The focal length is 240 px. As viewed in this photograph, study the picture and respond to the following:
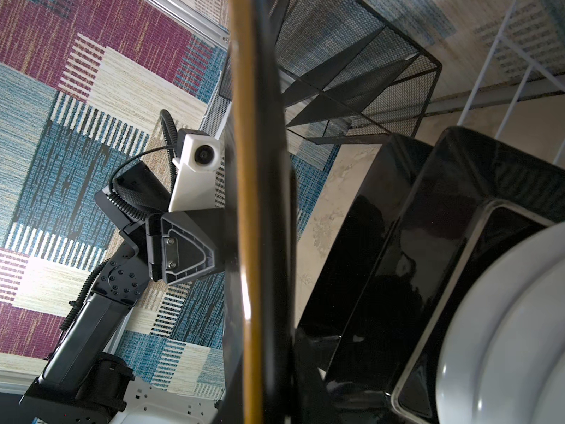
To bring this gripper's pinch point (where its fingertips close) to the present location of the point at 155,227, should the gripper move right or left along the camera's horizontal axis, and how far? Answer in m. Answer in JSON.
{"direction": "left", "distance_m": 0.144}

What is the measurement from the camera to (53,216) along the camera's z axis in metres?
0.609

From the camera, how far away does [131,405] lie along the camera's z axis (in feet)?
1.284

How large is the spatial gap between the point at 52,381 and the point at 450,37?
73.4cm

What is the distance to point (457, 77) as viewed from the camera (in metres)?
0.417

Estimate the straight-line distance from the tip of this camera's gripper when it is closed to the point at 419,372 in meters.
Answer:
0.121

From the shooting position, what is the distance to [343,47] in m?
0.482

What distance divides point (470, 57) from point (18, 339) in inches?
47.08

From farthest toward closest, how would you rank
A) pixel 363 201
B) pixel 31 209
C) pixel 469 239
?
pixel 31 209
pixel 363 201
pixel 469 239

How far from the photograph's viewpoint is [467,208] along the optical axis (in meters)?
0.154

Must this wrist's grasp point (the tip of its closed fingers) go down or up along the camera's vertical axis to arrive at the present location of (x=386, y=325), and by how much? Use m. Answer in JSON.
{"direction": "down", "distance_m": 0.022}

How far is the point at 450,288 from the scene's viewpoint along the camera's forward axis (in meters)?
0.154

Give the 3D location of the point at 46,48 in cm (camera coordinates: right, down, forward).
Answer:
(-55.3, -35.6, 53.5)

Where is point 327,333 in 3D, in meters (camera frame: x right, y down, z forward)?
(0.041, 0.105, 0.223)

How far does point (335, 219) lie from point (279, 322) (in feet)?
1.931

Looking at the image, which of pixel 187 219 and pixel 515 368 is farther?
pixel 187 219

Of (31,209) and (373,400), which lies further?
(31,209)

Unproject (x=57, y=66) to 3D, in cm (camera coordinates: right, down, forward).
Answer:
(-53.8, -32.2, 54.8)

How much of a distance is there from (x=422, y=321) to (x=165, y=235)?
0.231 metres

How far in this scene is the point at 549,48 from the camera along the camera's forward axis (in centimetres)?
30.6

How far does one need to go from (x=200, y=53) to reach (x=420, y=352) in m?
0.754

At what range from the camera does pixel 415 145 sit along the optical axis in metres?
0.213

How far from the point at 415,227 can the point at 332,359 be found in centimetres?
10.7

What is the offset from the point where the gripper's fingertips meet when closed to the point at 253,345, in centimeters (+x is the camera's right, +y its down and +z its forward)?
(-0.5, -1.9, -3.6)

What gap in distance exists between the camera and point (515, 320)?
0.130 meters

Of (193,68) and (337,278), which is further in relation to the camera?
(193,68)

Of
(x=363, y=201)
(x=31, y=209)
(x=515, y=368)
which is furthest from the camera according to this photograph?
(x=31, y=209)
